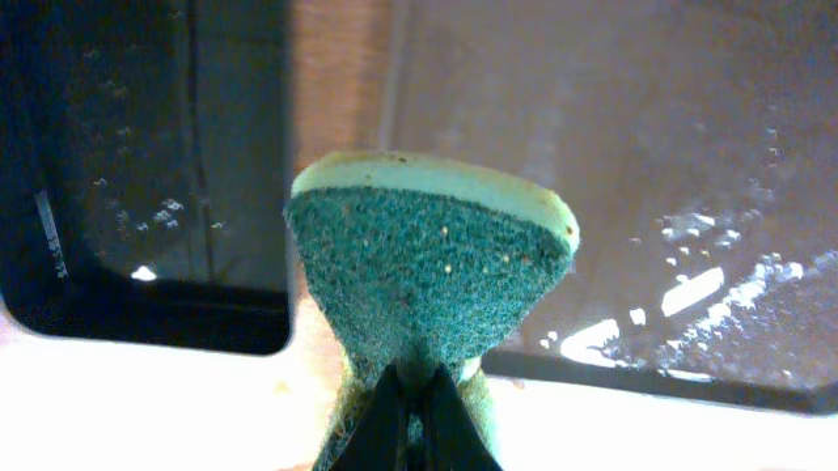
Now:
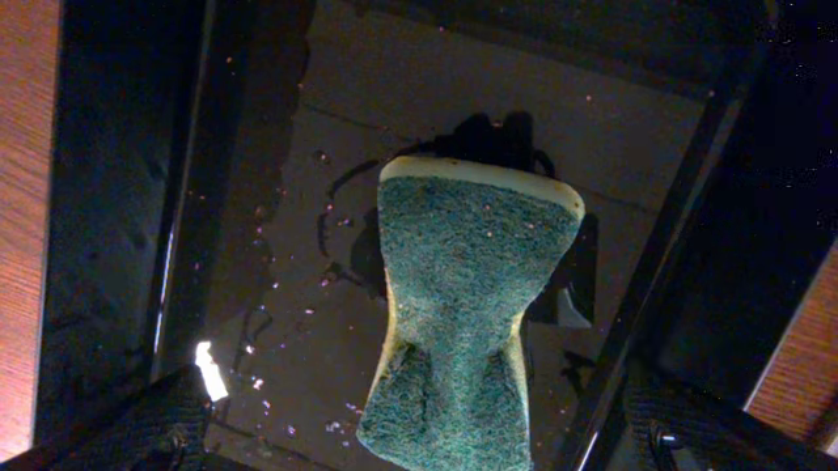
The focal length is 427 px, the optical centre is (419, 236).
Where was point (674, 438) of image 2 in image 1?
on the gripper
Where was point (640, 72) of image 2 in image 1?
out of view
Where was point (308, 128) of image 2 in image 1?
[65, 38]
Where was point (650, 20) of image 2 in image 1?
out of view
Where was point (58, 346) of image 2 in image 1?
out of view
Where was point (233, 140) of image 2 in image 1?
[23, 54]
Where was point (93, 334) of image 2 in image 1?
out of view
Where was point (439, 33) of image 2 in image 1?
out of view
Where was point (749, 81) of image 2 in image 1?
out of view
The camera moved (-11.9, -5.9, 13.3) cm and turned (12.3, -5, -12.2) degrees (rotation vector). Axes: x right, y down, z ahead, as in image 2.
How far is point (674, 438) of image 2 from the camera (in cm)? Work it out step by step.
In image 1: it moves with the camera, so can't triangulate
Estimated depth: about 7.9 cm
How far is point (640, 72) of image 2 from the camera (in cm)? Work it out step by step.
In image 1: out of view, so can't triangulate
Estimated depth: about 12.5 cm
